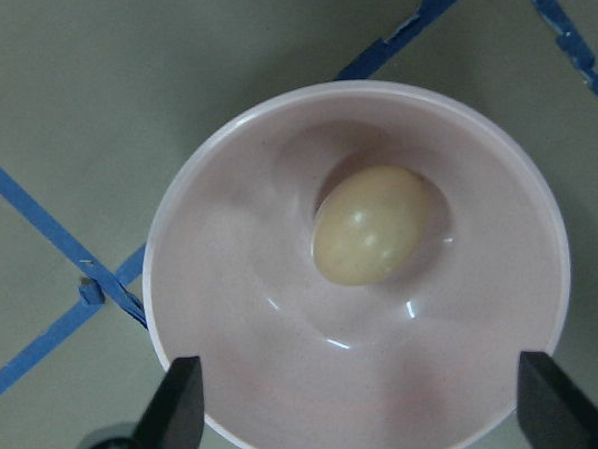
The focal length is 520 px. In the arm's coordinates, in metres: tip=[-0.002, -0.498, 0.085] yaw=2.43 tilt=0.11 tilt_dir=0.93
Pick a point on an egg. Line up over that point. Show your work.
Egg: at (371, 221)
Spot straight below the gripper: (343, 287)
Error right in the image ≈ 0.011 m
Error up in the image ≈ 0.030 m
Image right, in the arm's axes = (cos(yaw), sin(yaw)) = (cos(2.43), sin(2.43)) = (-0.757, 0.653)
Image up, in the arm's axes = (-sin(yaw), cos(yaw)) = (-0.653, -0.757)
Move = error right × image right + error up × image up = 0.011 × (-0.757, 0.653) + 0.030 × (-0.653, -0.757) = (-0.028, -0.016) m
Target = tip + move = (-0.002, -0.498) + (-0.028, -0.016) = (-0.030, -0.514) m
Length of the move = √((-0.028)² + (-0.016)²) = 0.032 m
Lined up before the move (within 0.02 m)? 0.032 ≥ 0.02, so no
